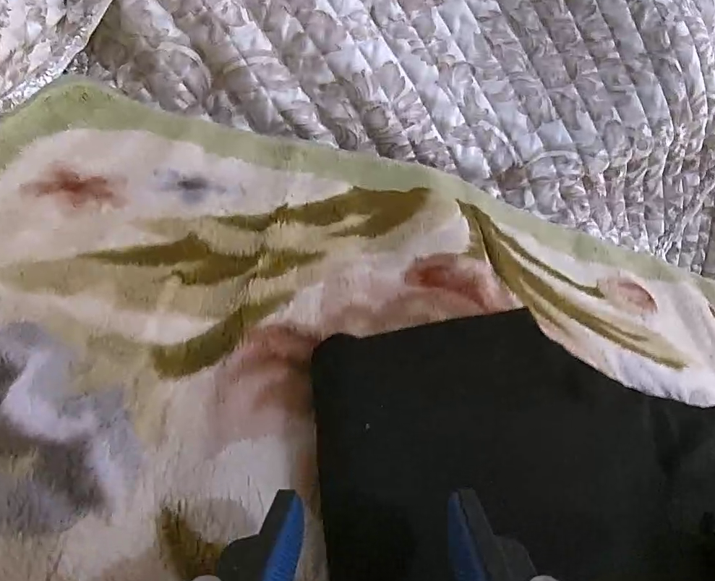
Operator: How distant is the fluffy cream blanket seen at (90,336) from the quilt seen at (451,32)? A rough figure will do.
Robot: 424 millimetres.
Operator: closer to camera: the quilt seen at (451,32) or the fluffy cream blanket seen at (90,336)?
Robot: The fluffy cream blanket.
Operator: Quick one: the spot at (395,320) or the pants seen at (523,452), which is farther out from the camera?
Robot: The spot at (395,320).
